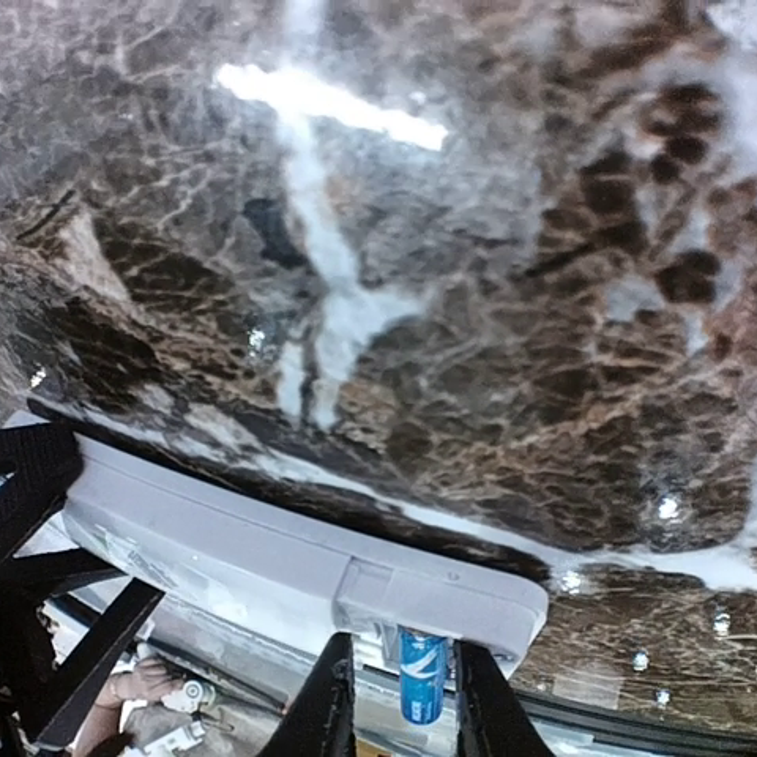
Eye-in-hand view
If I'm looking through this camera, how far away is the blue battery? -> Its depth is about 3.8 inches.
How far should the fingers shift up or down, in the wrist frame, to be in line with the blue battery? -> 0.1 inches down in the tool frame.
